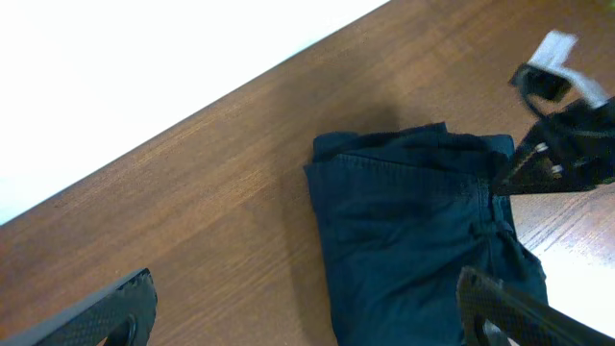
Input: What is the direct line distance between the spot at pixel column 505, row 329 and the spot at pixel column 502, row 183, in inches? No need to be exact. Use a full sentence.
Output: The spot at pixel column 505, row 329 and the spot at pixel column 502, row 183 sit about 10 in from each other.
Input: What is the direct line distance between the spot at pixel column 286, row 81 and the spot at pixel column 109, row 135, in inches? No need to be exact. Use a full sentence.
Output: The spot at pixel column 286, row 81 and the spot at pixel column 109, row 135 sit about 10 in from each other.
Input: What is the direct line distance between the spot at pixel column 421, row 40 and the spot at pixel column 547, row 184, in inches? No need to be exact. Use a full sentence.
Output: The spot at pixel column 421, row 40 and the spot at pixel column 547, row 184 sit about 12 in from each other.
Input: Where along the depth axis is the spot at pixel column 502, row 183, counting from the camera, in inches? No need to be exact. Use a full sentence.
Output: The z-distance from the camera to the spot at pixel column 502, row 183 is 12 in.
Input: Estimate the extra distance from the camera to the spot at pixel column 421, row 40 compared with the spot at pixel column 50, row 153. Give it in inches. No need to be exact. Use a full sentence.
Output: The spot at pixel column 421, row 40 is more remote from the camera than the spot at pixel column 50, row 153 by 5 in.
Input: What's the range from the camera to the spot at pixel column 547, row 184, in inches? No need to be exact. Use a full sentence.
Output: The spot at pixel column 547, row 184 sits 10 in from the camera.
